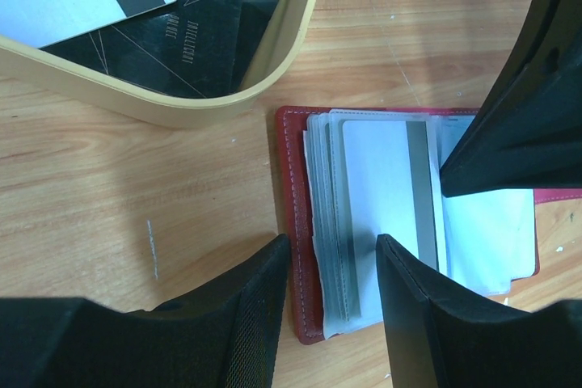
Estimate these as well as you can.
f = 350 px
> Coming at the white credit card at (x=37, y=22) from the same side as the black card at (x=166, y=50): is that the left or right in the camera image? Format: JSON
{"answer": "right"}
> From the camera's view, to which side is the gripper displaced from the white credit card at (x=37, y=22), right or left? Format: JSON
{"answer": "right"}
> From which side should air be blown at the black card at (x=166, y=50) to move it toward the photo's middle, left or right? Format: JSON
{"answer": "left"}
